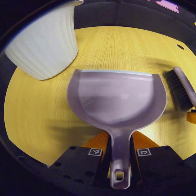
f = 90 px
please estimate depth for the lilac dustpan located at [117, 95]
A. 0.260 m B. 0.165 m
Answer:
B. 0.165 m
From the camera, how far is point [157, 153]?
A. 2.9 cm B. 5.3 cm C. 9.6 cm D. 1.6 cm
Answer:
B. 5.3 cm
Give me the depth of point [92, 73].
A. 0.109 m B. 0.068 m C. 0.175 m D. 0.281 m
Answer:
C. 0.175 m
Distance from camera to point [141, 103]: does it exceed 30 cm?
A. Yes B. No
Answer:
B. No
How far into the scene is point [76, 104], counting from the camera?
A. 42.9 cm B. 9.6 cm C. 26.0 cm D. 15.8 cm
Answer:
D. 15.8 cm
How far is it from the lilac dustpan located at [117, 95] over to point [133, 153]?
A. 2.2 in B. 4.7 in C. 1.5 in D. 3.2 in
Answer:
B. 4.7 in
